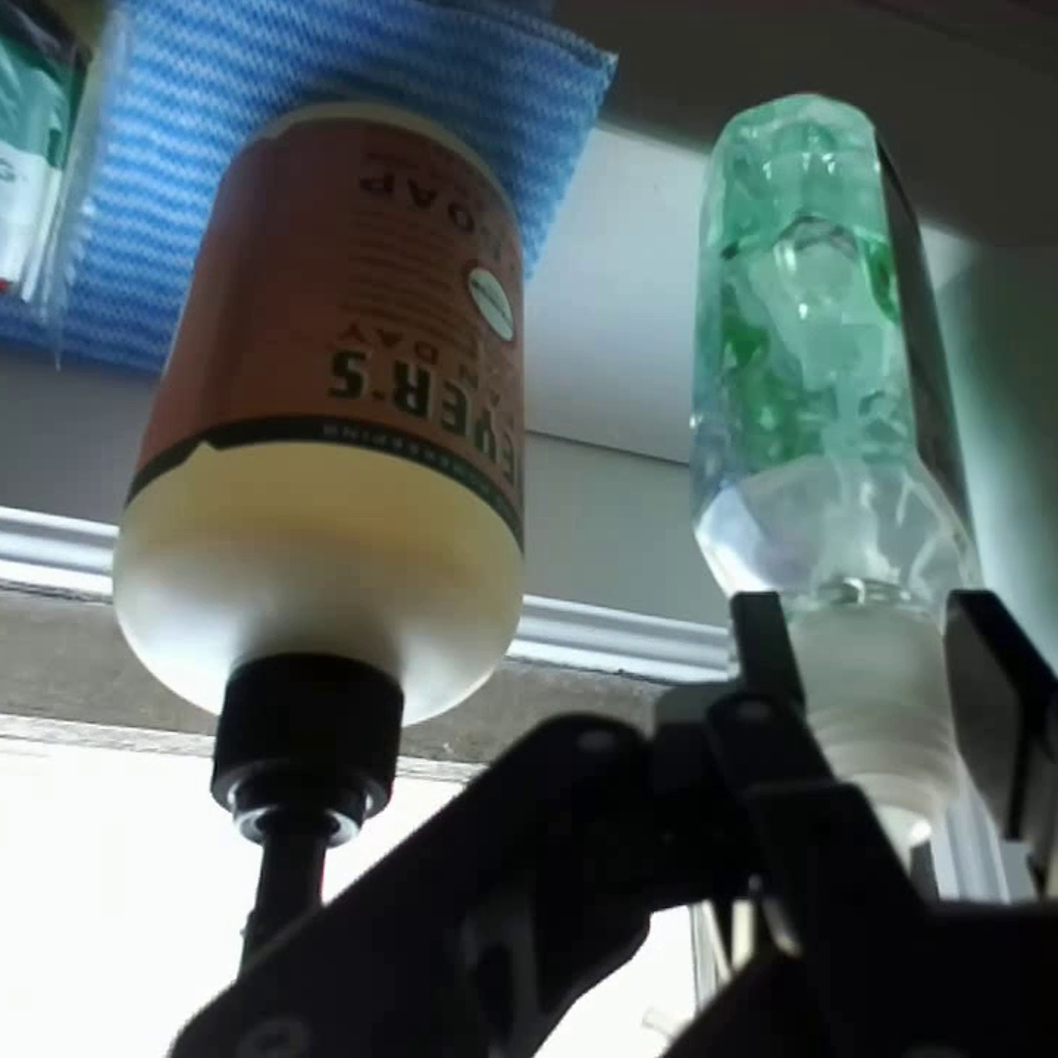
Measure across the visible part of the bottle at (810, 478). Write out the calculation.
True span ≈ 4.6 cm
Edges: (694, 498), (955, 454)
Span in the image = √((955 - 694)² + (498 - 454)²) = 265 px
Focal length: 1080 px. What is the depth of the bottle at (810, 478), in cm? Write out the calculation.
Distance = focal length · true span / span in the image = 1080 · 4.6 / 265 = 18.7 cm
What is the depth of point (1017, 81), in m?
0.327
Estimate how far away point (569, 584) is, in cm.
30.2
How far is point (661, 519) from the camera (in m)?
0.326
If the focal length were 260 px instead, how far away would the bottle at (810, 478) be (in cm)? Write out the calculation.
Distance = focal length · true span / span in the image = 260 · 4.6 / 265 = 4.5 cm
